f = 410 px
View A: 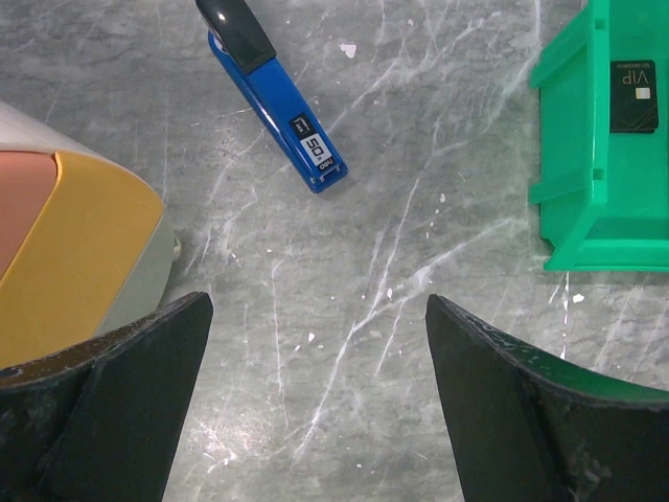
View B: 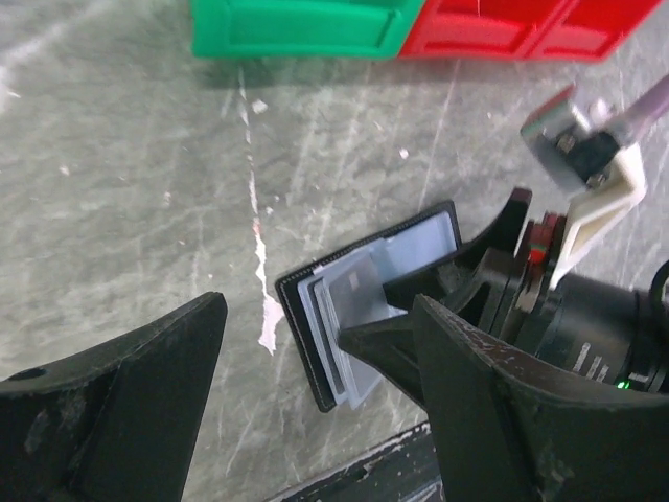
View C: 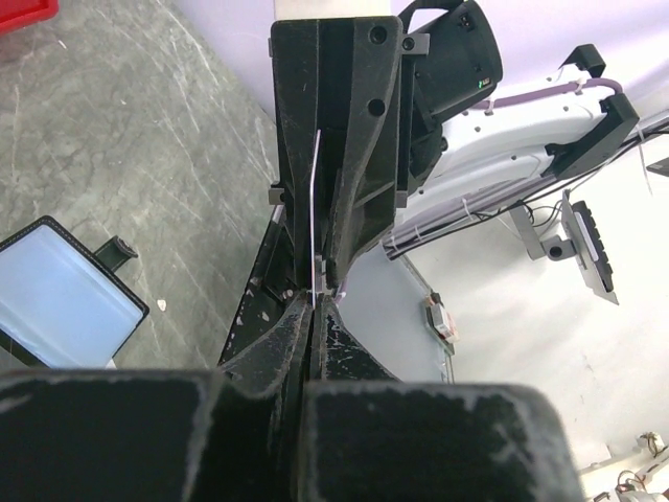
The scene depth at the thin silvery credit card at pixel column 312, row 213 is 7 in.
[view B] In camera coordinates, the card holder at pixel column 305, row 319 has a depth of 10 in.
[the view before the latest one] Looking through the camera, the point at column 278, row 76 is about 9 in away.
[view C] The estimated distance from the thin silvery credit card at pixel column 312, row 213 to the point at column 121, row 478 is 6 in.
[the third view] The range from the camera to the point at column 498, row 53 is 10 in.
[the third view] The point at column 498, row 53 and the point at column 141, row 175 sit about 13 in from each other.
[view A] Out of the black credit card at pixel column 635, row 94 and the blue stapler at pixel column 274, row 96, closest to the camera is the blue stapler.
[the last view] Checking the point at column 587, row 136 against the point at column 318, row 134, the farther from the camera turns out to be the point at column 587, row 136.
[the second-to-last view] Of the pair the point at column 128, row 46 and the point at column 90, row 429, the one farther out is the point at column 128, row 46.
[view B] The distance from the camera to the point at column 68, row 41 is 7 in.
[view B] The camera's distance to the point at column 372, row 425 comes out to 13 in.
